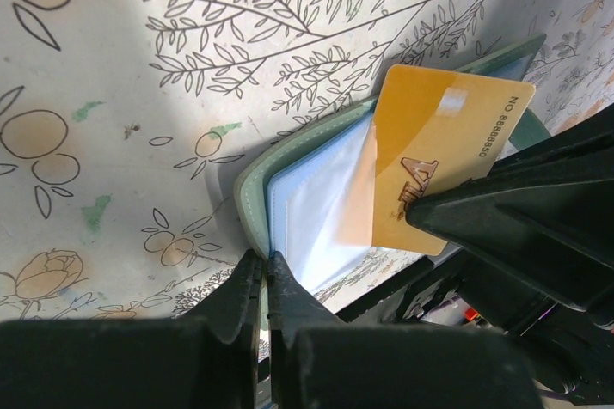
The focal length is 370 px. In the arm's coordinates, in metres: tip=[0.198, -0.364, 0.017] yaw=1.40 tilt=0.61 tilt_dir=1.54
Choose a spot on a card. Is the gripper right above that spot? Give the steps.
Card: at (435, 155)
Where the gripper would land: (255, 247)
Offset right in the picture ≈ 0.070 m
Offset up in the picture ≈ 0.031 m
Picture right, in the arm's axes = (cos(yaw), sin(yaw)) = (cos(1.40), sin(1.40)) = (0.170, 0.985)
Picture up, in the arm's axes = (-sin(yaw), cos(yaw)) = (-0.985, 0.170)
Move = offset right × picture right + offset up × picture up = 0.070 × (0.170, 0.985) + 0.031 × (-0.985, 0.170) = (-0.019, 0.074) m
Goal = tip + move = (0.198, -0.364) + (-0.019, 0.074) = (0.179, -0.290) m
Length of the move = √((-0.019)² + 0.074²) = 0.076 m
Lined up (within 0.02 m)? 0.076 ≥ 0.02, so no
